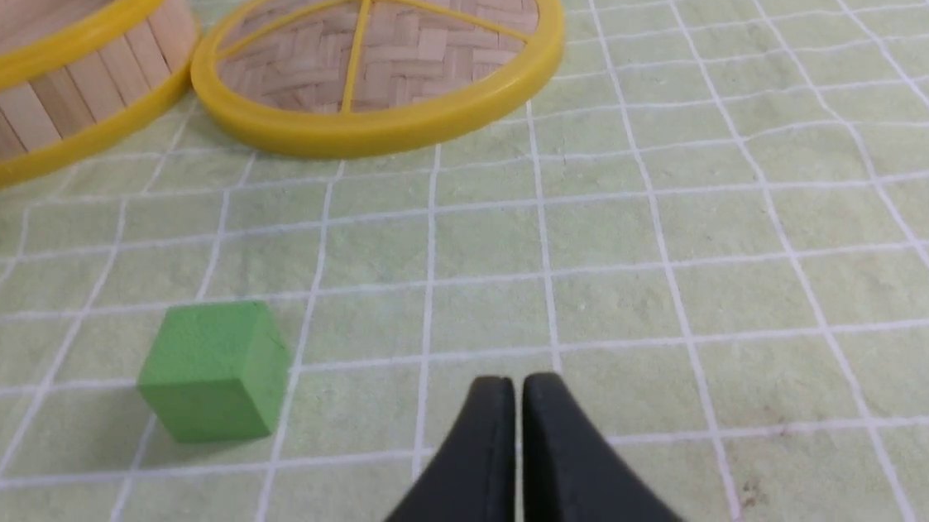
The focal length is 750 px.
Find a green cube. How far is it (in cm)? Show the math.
Location: (213, 380)
Opposite edges: (139, 376), (288, 368)
Apparent size = √((288 - 139)² + (376 - 368)²) = 149 px
Real size ≈ 5.1 cm
Depth = focal length · real size / apparent size = 750 · 5.1 / 149 = 25.7 cm
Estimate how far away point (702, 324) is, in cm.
28.2
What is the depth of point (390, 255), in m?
0.328
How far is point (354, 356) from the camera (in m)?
0.287
